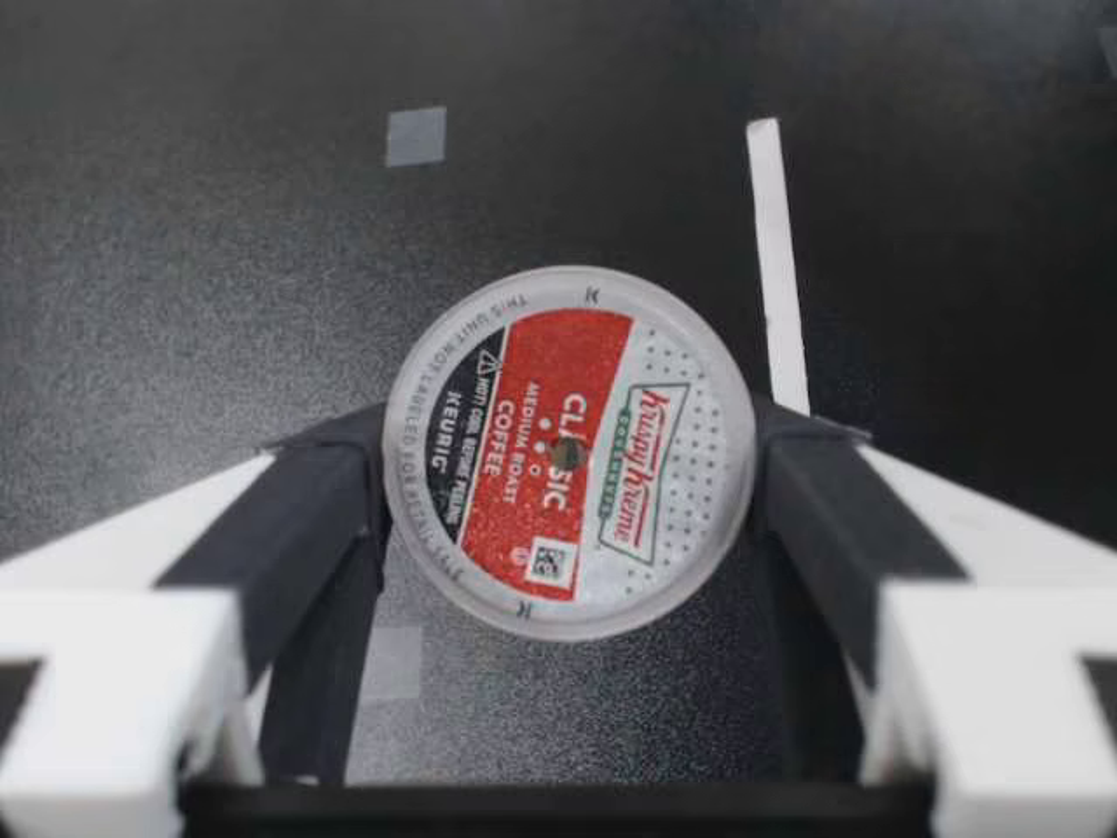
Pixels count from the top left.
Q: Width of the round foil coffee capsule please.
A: Something like 37 mm.
